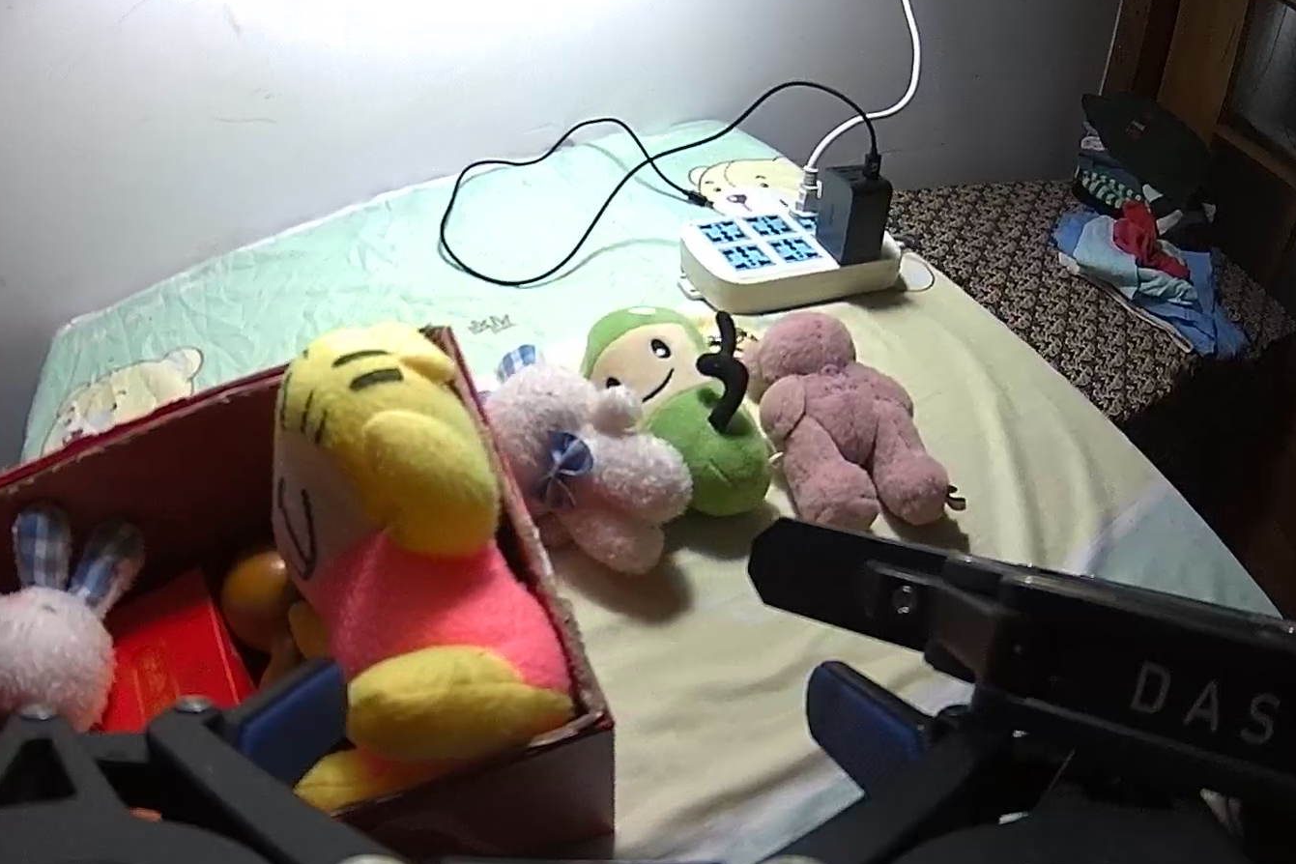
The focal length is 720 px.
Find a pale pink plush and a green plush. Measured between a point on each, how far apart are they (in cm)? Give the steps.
Pale pink plush: pixel (839, 421), depth ≈ 38.0 cm
Green plush: pixel (650, 352), depth ≈ 37.2 cm
Offset across the image ≈ 11.1 cm
Depth offset = 38.0 − 37.2 = 0.8 cm
Distance = √(offset across the image² + depth offset²) = √(11.1² + 0.8²) = 11.1 cm
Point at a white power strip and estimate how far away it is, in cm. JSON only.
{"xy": [747, 260], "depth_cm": 49.3}
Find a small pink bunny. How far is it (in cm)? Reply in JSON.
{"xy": [39, 644], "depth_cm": 22.3}
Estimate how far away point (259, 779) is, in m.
0.075
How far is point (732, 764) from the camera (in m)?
0.298
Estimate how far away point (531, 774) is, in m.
0.191
